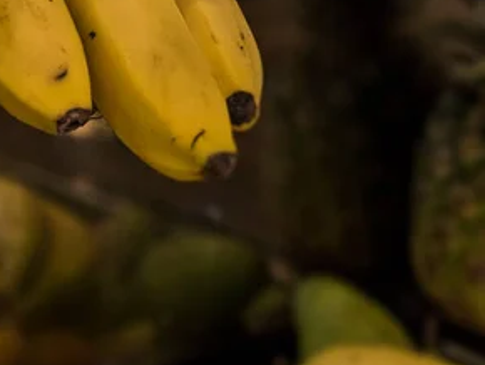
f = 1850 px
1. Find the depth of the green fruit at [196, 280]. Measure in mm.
1170 millimeters
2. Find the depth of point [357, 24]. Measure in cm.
122.3 centimeters
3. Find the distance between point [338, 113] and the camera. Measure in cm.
122.3 centimeters
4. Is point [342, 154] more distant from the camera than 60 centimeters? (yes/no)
yes
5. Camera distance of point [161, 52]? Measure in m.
0.621 meters
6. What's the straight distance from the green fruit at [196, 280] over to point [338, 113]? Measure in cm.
14.8 centimeters
